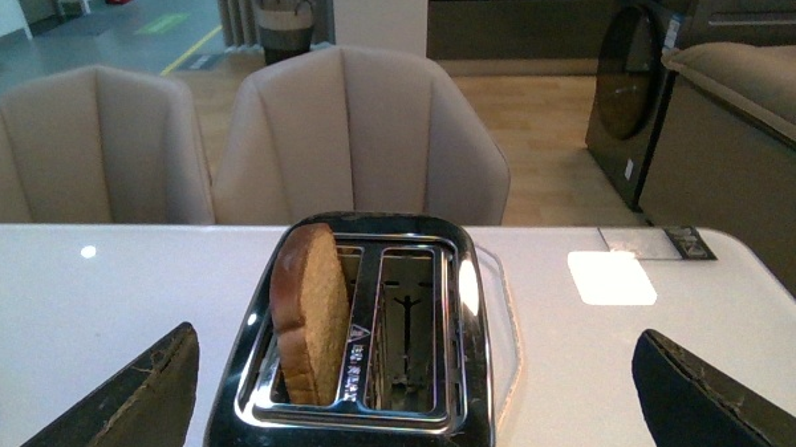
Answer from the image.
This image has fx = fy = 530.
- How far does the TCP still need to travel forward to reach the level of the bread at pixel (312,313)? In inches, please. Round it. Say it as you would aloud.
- Six inches.
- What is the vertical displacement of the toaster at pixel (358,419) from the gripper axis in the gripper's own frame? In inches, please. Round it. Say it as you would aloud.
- Six inches down.
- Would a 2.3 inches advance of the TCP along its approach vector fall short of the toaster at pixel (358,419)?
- Yes.
